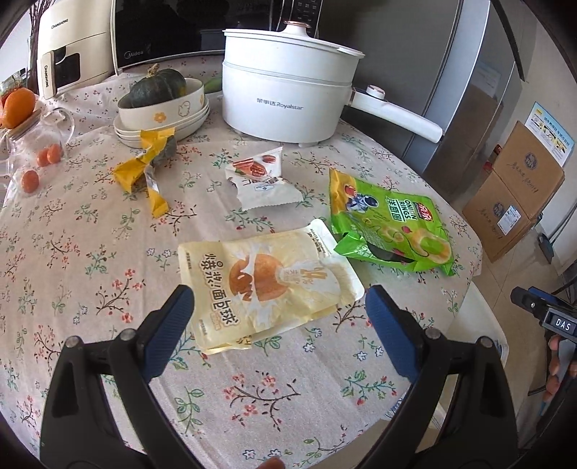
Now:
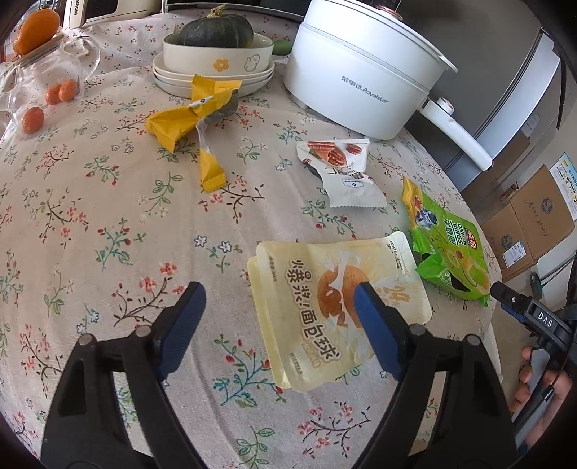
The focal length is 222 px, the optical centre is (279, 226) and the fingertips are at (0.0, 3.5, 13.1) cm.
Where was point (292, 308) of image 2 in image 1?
[204, 288]
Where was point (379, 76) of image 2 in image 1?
[287, 88]
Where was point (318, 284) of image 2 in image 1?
[230, 270]
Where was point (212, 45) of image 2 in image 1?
[150, 103]
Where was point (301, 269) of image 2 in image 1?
[213, 260]
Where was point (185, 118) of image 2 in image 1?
[137, 166]
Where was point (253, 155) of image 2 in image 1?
[190, 184]
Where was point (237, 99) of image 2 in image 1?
[174, 143]
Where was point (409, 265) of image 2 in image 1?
[331, 247]
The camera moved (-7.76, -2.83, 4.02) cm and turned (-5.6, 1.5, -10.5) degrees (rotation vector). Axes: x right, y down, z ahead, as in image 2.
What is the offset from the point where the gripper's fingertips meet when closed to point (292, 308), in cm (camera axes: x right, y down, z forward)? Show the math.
Same point in image 1: (204, 288)
Lens distortion: too large to triangulate
Depth by eye ≈ 12.6 cm
Right of the camera ≈ 0.8 cm
Down from the camera ≈ 4.8 cm
From the fingertips = (right, down, depth) - fingertips = (0.8, 4.8, 12.6) - (0.0, 3.5, 13.1) = (0.8, 1.3, -0.5) cm
If I closed now, would that point be between the fingertips? maybe
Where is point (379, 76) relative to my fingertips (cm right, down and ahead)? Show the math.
Same point in image 1: (287, 88)
Lens distortion: too large to triangulate
Depth by eye ≈ 19.8 cm
Right of the camera ≈ 11.9 cm
Down from the camera ≈ -17.8 cm
From the fingertips = (right, down, depth) - fingertips = (11.9, -17.8, 19.8) - (0.0, 3.5, 13.1) = (11.9, -21.3, 6.7) cm
If I closed now, would that point be between the fingertips? no
